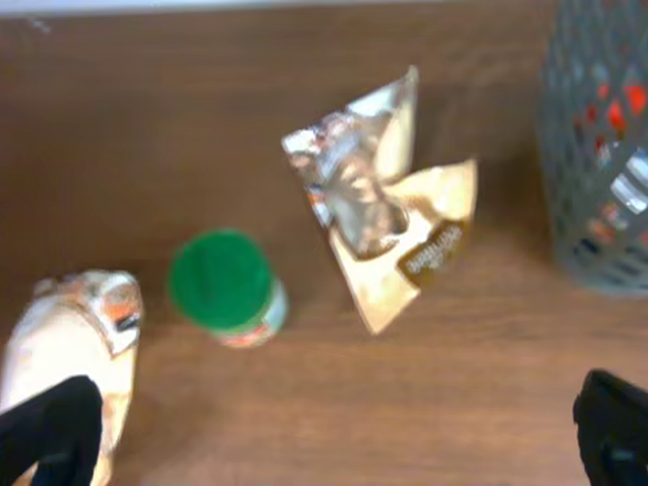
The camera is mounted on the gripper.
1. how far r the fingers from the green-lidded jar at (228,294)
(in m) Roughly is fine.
0.21 meters
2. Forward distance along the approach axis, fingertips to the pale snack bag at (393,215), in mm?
261 millimeters
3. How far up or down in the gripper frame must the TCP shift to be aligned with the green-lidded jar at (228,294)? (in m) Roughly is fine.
Down 0.08 meters
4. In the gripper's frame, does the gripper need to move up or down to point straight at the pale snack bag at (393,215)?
Down
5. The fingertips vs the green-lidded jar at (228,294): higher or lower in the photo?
Lower
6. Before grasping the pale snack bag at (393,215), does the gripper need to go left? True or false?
False
